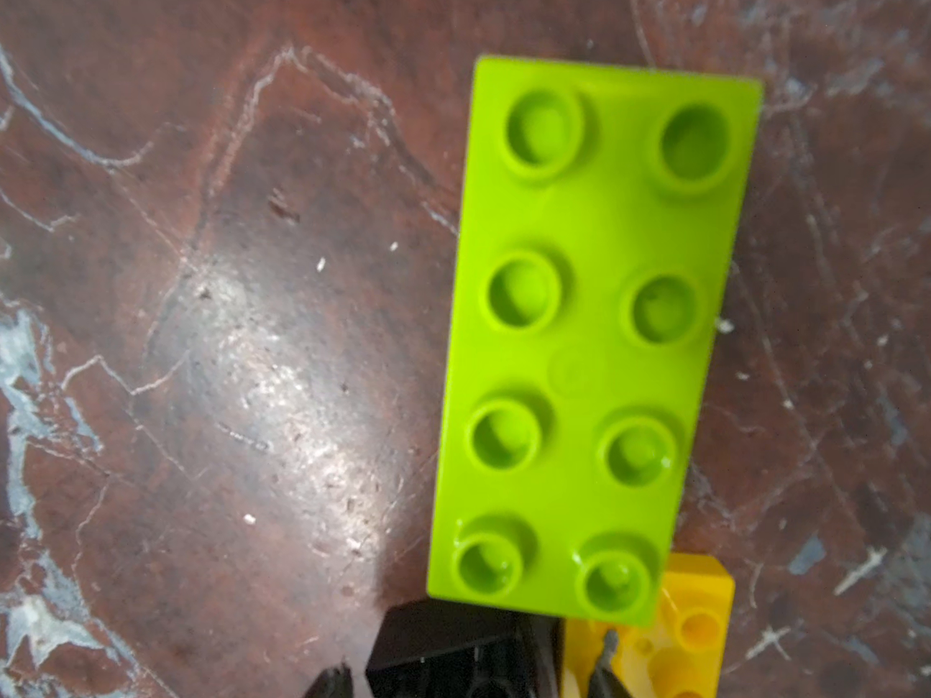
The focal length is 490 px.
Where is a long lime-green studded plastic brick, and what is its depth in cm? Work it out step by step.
Location: (609, 156)
Endpoints: (451, 328), (709, 353)
Size in pixels = sqrt((709 - 451)**2 + (353 - 328)**2) = 259 px
True size ~ 3.1 cm
Distance = focal length * true size / size in pixels = 490 * 3.1 / 259 = 5.9 cm
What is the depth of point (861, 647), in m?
0.11
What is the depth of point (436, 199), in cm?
9.4
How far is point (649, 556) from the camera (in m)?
0.06
